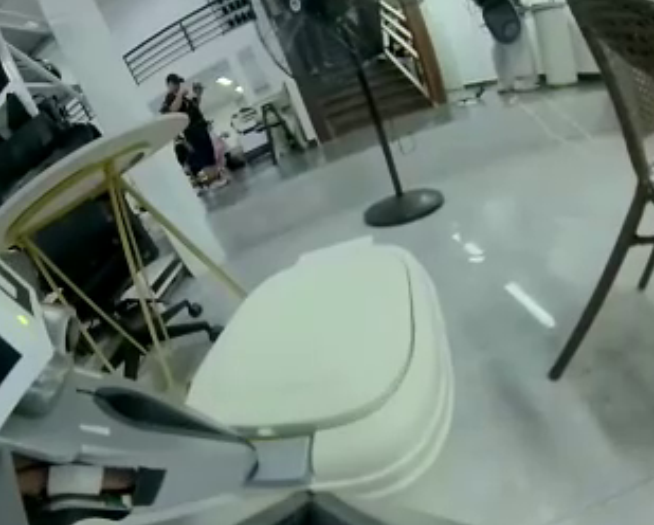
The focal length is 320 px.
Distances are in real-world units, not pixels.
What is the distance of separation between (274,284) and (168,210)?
177.7cm

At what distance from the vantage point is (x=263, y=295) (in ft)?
1.221

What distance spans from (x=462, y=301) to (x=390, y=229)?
69.2 cm

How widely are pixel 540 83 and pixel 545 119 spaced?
144.4cm

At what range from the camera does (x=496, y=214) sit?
50.72 inches

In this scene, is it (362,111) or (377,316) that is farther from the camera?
(362,111)

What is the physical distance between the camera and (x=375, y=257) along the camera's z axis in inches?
13.94

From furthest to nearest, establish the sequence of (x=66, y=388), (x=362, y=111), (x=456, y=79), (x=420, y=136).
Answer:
(x=456, y=79) > (x=362, y=111) > (x=420, y=136) > (x=66, y=388)

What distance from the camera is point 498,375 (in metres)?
0.607

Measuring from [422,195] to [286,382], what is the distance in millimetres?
1566

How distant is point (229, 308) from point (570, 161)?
1.964m

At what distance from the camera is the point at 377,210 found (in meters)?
1.694

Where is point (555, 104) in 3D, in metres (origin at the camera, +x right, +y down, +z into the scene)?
(1.481, -1.105, 1.845)

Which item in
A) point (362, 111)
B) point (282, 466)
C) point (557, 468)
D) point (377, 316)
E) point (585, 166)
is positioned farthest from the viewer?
point (362, 111)

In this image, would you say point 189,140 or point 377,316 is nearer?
point 377,316

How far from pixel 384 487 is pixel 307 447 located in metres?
0.051

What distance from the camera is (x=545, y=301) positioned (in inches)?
29.46

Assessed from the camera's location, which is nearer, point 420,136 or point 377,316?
point 377,316

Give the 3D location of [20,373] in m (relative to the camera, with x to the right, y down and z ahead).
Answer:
(-0.086, 0.026, 0.064)

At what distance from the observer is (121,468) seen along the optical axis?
0.095 meters

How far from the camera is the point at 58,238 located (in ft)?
3.641

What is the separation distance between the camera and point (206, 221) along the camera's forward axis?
203.7 cm

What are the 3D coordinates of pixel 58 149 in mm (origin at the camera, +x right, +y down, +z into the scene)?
(-1088, -524, 1096)
